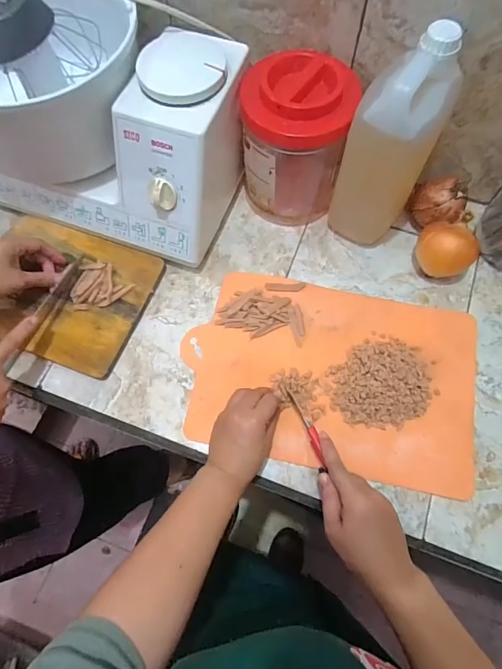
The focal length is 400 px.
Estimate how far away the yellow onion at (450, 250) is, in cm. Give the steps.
Opposite edges: (414, 250), (479, 250)
Real span ≈ 8.8 cm
Apparent span = 479 - 414 = 65 px
Distance = focal length · real span / apparent span = 400 · 8.8 / 65 = 54.2 cm
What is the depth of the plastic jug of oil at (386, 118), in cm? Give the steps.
Opposite edges: (449, 19), (340, 237)
Real span ≈ 30.2 cm
Apparent span = √((449 - 340)² + (237 - 19)²) = 244 px
Distance = focal length · real span / apparent span = 400 · 30.2 / 244 = 49.5 cm
